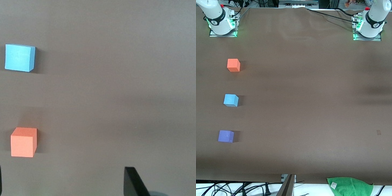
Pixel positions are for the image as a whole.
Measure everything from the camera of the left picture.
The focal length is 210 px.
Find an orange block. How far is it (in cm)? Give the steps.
Pixel: (24, 142)
Edges: (23, 156), (24, 127)
Size in pixels = √((24 - 23)² + (156 - 127)²) = 29 px
True size ≈ 8.3 cm
Distance from the camera = focal length · true size / size in pixels = 210 · 8.3 / 29 = 60.1 cm
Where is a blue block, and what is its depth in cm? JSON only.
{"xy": [20, 58], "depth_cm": 50.9}
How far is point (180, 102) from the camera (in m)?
0.608
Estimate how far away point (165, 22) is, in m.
0.548
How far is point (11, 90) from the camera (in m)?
0.590
